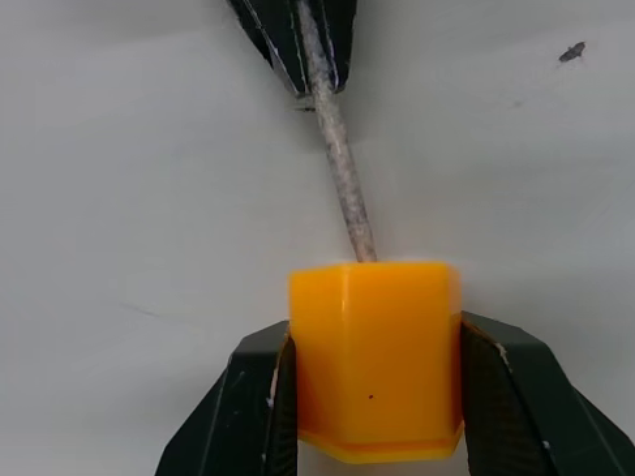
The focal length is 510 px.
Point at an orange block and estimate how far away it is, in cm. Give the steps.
Position in the image: (373, 325)
Endpoints: (373, 264), (381, 461)
Span in the image = sqrt((381 - 373)^2 + (461 - 264)^2) = 197 px
Physical span ≈ 3.1 cm
Depth = focal length * physical span / span in the image = 510 * 3.1 / 197 = 8.0 cm
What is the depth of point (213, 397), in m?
0.070
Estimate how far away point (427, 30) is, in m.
0.116
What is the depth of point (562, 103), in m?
0.114
